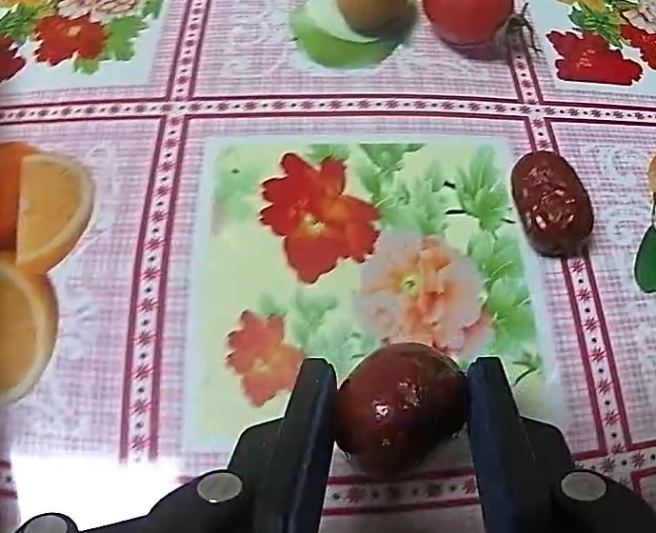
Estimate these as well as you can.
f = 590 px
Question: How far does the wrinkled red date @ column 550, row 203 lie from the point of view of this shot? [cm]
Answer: 15.4 cm.

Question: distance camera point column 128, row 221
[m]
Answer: 0.166 m.

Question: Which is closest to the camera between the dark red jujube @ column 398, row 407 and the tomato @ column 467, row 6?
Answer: The dark red jujube.

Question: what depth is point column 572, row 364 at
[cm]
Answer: 14.8 cm.

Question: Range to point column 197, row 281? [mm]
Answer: 158 mm.

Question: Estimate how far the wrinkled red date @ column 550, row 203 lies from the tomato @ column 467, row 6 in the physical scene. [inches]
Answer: 3.1 in.

